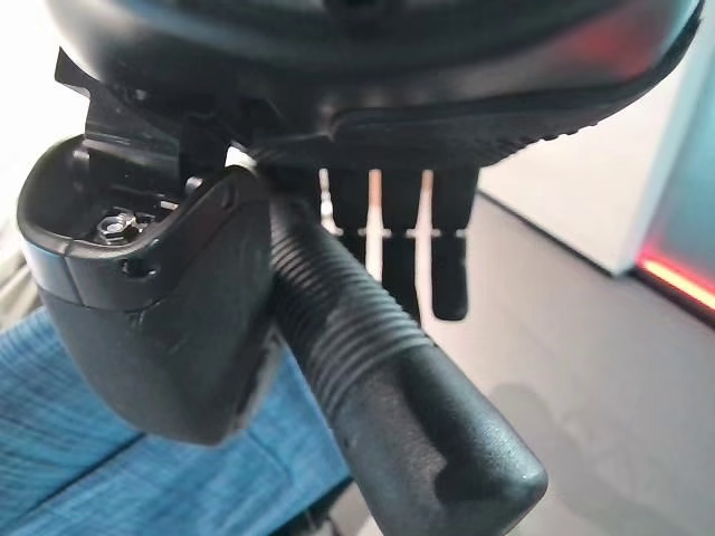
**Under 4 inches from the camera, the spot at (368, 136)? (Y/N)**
Y

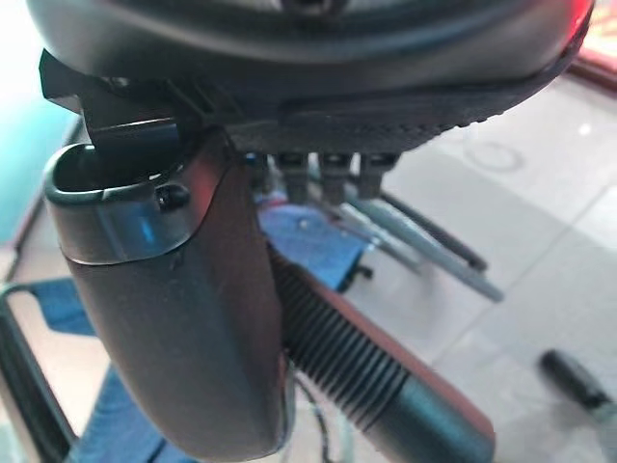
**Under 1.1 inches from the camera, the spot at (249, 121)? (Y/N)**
N

